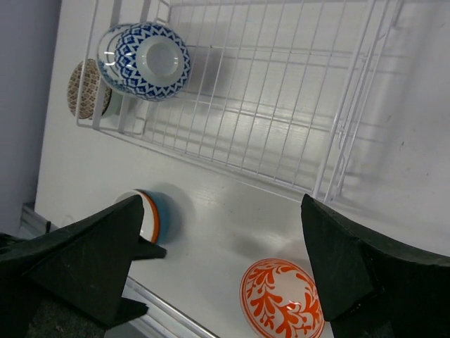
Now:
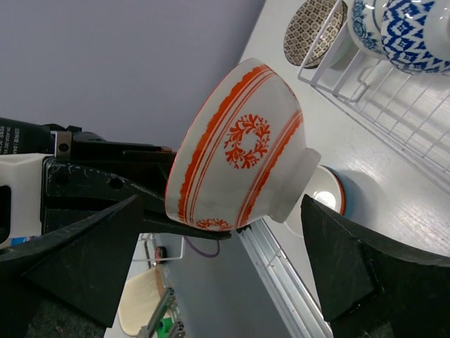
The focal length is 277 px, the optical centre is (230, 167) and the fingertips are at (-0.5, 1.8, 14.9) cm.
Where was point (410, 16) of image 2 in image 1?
[127, 64]
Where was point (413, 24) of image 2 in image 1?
[131, 69]
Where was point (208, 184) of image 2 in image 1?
out of view
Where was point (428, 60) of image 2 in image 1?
[153, 88]
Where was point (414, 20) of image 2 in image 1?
[130, 66]
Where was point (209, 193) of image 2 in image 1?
out of view
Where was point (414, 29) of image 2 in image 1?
[133, 71]
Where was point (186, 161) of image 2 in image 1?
out of view
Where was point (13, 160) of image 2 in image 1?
out of view
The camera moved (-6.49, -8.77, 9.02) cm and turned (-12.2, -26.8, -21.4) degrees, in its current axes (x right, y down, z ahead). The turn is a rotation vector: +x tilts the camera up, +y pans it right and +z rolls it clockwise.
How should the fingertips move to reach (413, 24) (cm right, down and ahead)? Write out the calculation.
Same point in image 1: (131, 69)
Lens distortion: small
Corrected for the turn = (131, 69) rotated by (12.2, 26.8, 21.4) degrees = (317, -8)
Parallax in x = 317 - 413 = -96 px
Pixels from centre = 317 - 230 = 87 px
Depth = (focal length · move right - pixels from centre · move ahead) / parallax = (277 · (-6.49) - 87 · 9.02) / (-96) = (-1797.73 - 784.74) / (-96) = -2582.47 / (-96) = 26.9 cm
Right of the camera ≈ 18.1 cm
Down from the camera ≈ -14.0 cm
From the fingertips = (right, down, depth) - fingertips = (18.1, -14.0, 26.9) - (-0.5, 1.8, 14.9) = (18.6, -15.8, 12.0) cm
Would the fingertips close on that exact spot? no
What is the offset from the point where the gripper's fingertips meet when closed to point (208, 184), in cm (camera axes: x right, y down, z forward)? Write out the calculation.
Same point in image 1: out of view, so can't triangulate
Depth by eye ≈ 13.3 cm
Right of the camera = (x - centre x) · depth / focal length = (208 - 230) · 13.3 / 277 = -1.1 cm
Down from the camera = (y - centre y) · depth / focal length = (184 - 167) · 13.3 / 277 = 0.8 cm
From the fingertips = (right, down, depth) - fingertips = (-1.1, 0.8, 13.3) - (-0.5, 1.8, 14.9) = (-0.6, -1.0, -1.6) cm
Would the fingertips close on that exact spot? no
